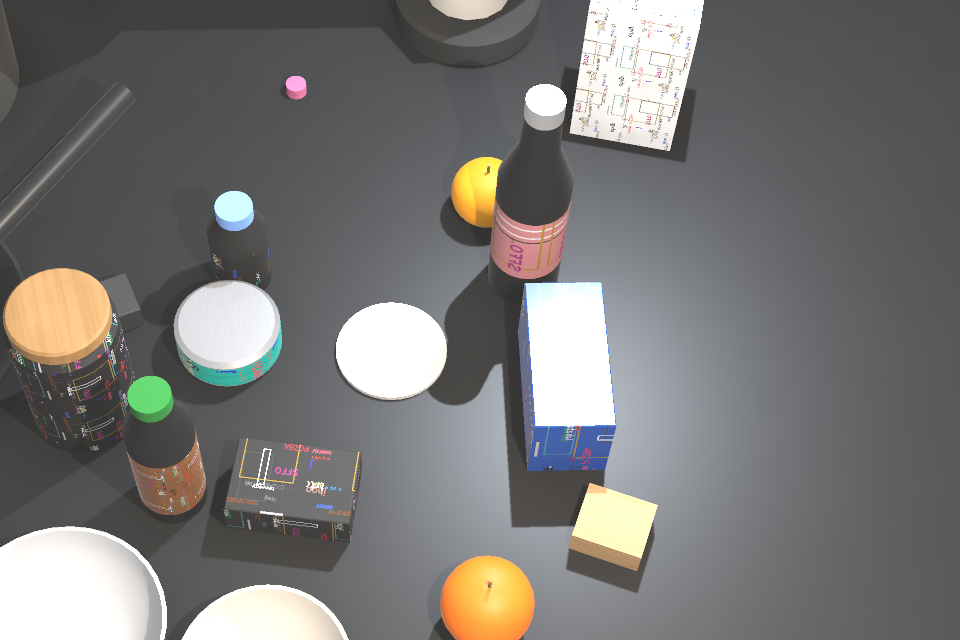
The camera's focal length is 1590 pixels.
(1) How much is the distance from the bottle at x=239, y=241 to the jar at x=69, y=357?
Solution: 0.19 meters
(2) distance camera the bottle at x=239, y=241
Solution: 1.27 meters
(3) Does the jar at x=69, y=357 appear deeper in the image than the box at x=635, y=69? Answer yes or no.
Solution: No
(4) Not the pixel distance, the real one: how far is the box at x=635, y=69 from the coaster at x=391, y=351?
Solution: 0.32 meters
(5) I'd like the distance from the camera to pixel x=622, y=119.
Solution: 1.41 meters
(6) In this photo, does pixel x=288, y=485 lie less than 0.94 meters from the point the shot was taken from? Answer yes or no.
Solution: No
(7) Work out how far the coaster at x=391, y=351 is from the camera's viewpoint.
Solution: 1.30 meters
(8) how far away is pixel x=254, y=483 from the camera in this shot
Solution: 1.20 meters
